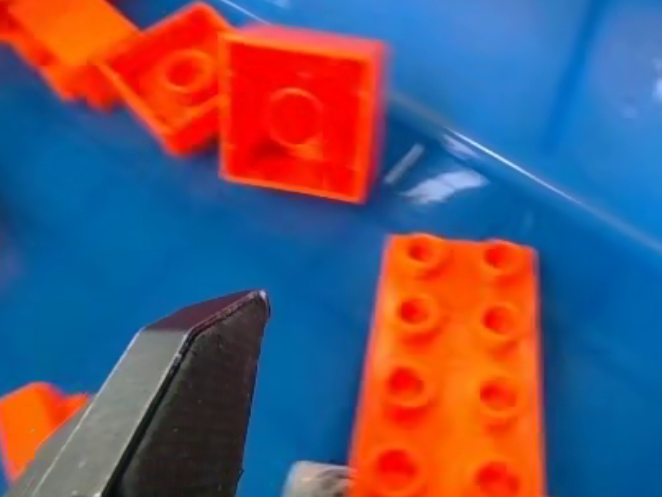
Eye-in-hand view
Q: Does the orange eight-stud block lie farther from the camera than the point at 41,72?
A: No.
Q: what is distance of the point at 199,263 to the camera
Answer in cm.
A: About 15.7 centimetres.
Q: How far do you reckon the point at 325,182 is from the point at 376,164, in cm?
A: About 1.6 centimetres.
